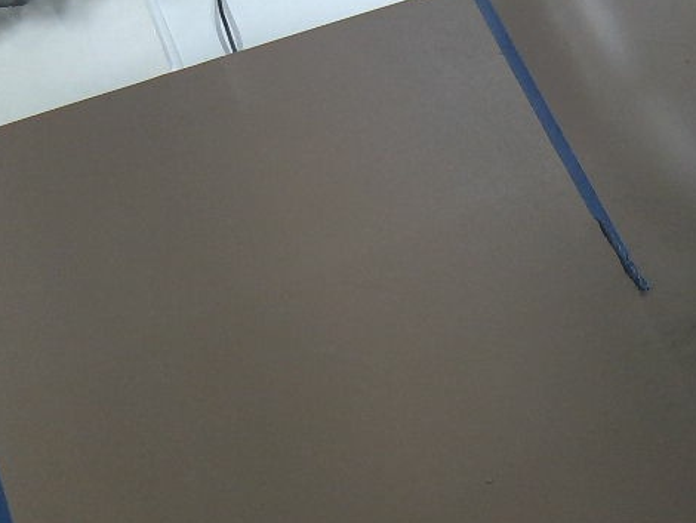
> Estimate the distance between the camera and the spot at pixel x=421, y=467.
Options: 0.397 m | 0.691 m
0.397 m
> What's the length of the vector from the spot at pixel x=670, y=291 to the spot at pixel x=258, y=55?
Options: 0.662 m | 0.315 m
0.315 m
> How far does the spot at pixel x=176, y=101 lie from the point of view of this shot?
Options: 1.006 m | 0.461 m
0.461 m
